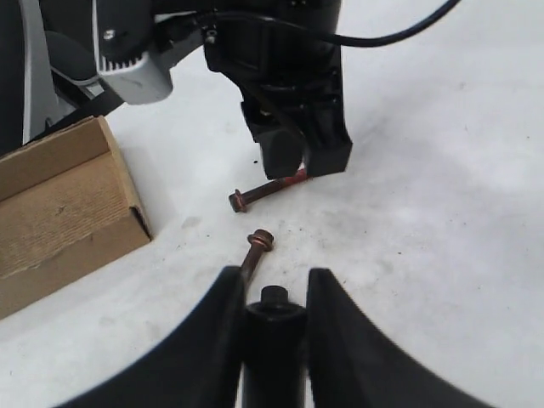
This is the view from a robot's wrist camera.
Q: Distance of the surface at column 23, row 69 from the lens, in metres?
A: 0.666
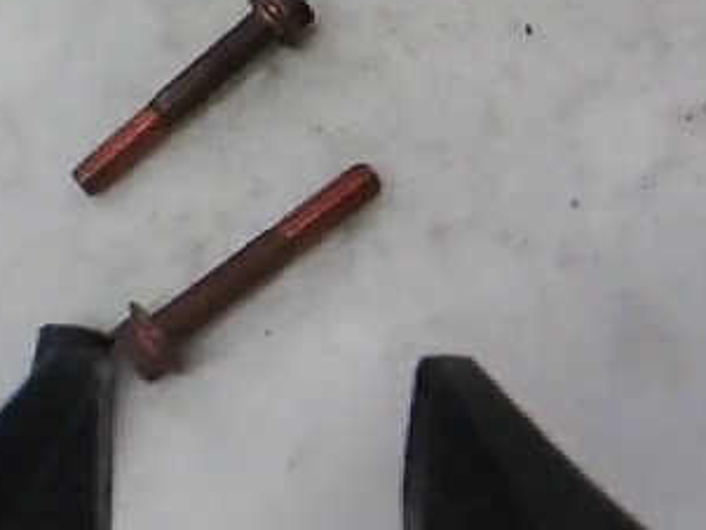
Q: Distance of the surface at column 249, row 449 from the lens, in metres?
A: 0.270
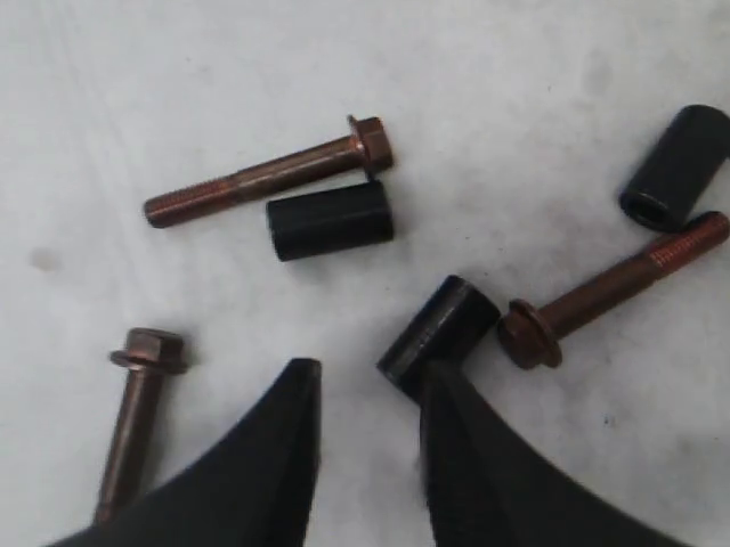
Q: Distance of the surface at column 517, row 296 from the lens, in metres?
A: 0.162
